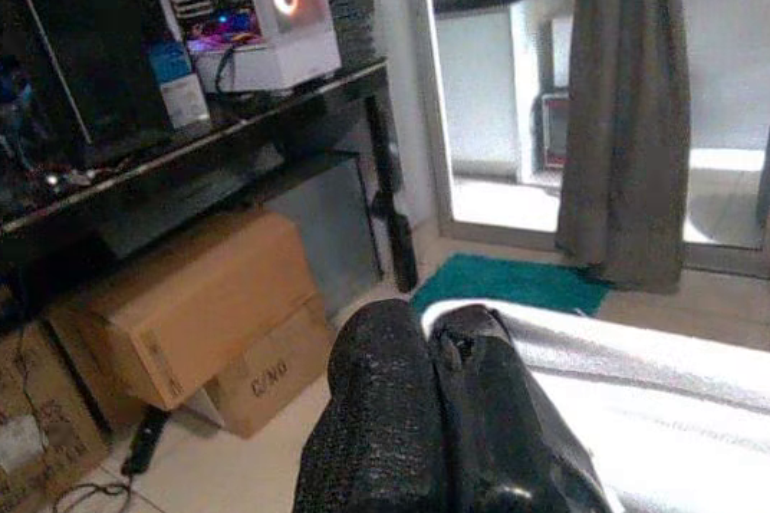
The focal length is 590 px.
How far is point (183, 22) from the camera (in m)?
1.314
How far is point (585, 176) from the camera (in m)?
1.349
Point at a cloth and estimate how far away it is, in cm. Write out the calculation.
Pixel: (611, 111)
Edges: (571, 109), (688, 116)
Span in pixels = √((688 − 571)² + (116 − 109)²) = 117 px
Physical span ≈ 23.7 cm
Depth = focal length × physical span ÷ span in pixels = 590 × 23.7 ÷ 117 = 119.5 cm
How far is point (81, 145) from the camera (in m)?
0.927
